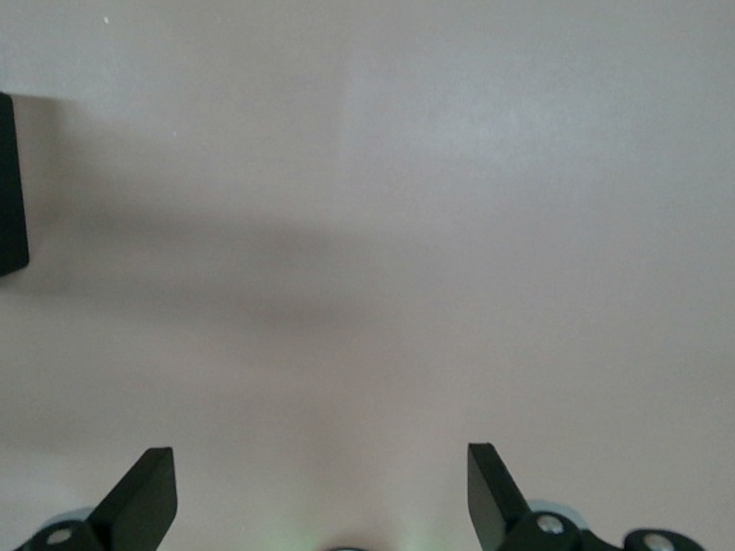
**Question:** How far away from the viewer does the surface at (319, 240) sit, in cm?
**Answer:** 62.1 cm.

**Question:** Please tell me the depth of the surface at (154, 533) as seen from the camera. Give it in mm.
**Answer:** 134 mm.

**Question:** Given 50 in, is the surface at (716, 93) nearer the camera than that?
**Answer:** Yes.

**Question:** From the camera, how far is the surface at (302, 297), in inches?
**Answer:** 25.2 in.

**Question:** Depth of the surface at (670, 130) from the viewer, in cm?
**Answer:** 56.7 cm.

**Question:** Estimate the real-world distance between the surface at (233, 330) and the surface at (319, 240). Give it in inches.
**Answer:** 6.7 in.

